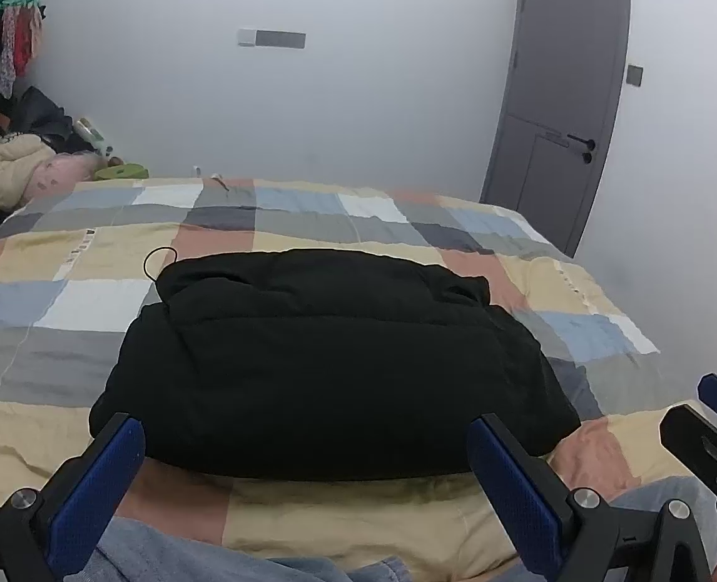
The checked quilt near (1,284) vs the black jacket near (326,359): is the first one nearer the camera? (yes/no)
no
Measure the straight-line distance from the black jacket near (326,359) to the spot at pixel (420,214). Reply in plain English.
I'd say 88.9 cm.
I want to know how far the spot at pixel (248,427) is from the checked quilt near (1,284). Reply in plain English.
I get 67.5 cm.
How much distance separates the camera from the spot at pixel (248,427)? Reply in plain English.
It's about 31.4 cm away.
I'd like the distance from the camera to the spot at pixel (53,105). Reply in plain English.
Estimated at 142.1 cm.
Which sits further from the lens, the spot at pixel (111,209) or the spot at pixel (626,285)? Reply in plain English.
Probably the spot at pixel (626,285).
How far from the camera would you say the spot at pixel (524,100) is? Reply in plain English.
Close to 190.3 cm.
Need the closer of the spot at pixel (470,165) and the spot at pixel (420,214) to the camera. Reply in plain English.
The spot at pixel (420,214) is closer to the camera.
